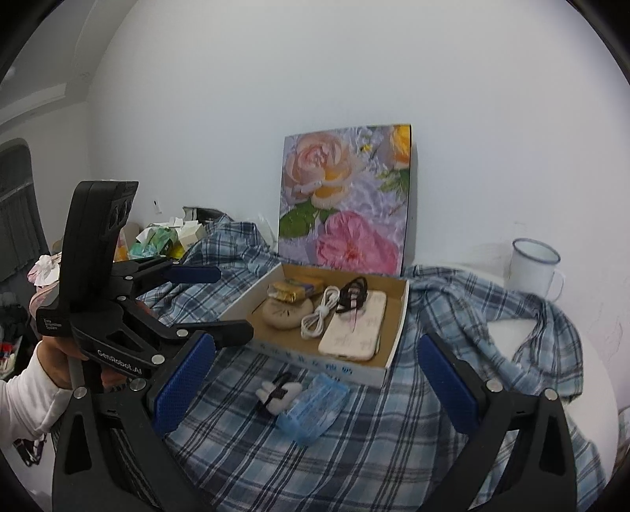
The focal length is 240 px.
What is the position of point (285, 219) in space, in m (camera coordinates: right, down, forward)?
(-0.068, -0.101, 0.560)

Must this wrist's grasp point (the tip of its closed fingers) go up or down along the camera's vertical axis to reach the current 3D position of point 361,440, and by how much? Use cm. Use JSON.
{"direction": "down", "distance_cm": 13.6}

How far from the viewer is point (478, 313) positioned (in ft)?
0.884

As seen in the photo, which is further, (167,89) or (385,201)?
(167,89)

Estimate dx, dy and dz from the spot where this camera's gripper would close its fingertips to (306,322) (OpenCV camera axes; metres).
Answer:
(-0.013, 0.049, 0.213)

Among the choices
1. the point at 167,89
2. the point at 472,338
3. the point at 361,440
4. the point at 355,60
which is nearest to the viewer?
the point at 361,440

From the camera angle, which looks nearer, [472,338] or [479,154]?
[472,338]

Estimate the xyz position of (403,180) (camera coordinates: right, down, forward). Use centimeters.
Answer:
(16.1, -14.9, 40.2)

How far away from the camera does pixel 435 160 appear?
16.53 inches

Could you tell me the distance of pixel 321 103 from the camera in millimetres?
476

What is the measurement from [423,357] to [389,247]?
35.4 centimetres

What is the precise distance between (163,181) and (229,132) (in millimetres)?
511

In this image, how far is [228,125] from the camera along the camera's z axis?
0.615m

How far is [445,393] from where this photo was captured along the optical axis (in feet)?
0.251

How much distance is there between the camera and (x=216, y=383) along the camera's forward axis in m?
0.264

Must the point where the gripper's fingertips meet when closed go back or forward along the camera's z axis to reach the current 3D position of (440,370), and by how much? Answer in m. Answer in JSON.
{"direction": "back", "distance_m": 0.046}

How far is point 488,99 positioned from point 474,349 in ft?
1.515

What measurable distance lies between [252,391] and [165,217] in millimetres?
1062

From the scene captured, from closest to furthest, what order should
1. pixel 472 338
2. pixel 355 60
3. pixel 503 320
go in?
pixel 472 338
pixel 503 320
pixel 355 60

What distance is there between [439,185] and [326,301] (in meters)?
0.332

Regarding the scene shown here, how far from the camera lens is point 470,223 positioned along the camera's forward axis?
0.434m

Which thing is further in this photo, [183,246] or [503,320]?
[183,246]

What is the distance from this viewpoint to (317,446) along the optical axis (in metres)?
0.186

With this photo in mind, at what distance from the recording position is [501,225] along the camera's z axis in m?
0.397

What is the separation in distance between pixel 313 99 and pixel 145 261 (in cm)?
50.2

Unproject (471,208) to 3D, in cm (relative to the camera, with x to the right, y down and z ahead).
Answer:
(32.8, -11.5, 42.1)

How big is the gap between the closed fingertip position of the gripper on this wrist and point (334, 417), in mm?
147
